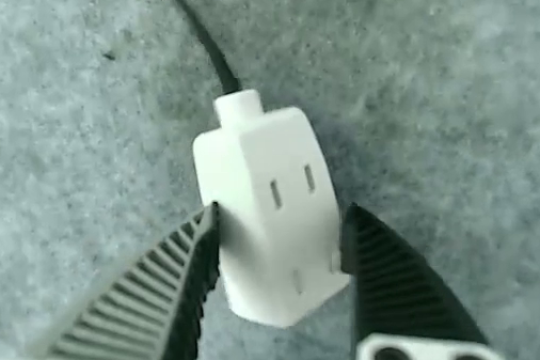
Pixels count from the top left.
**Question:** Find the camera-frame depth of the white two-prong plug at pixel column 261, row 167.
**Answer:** 11.1 centimetres

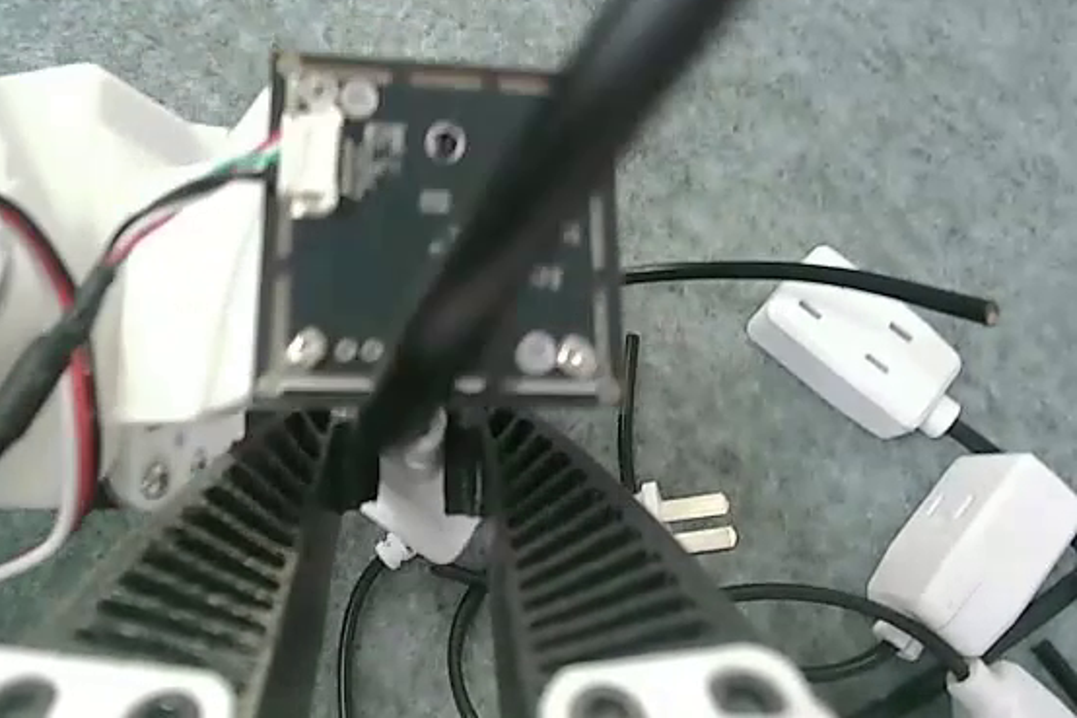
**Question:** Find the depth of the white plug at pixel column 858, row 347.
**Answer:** 23.0 centimetres

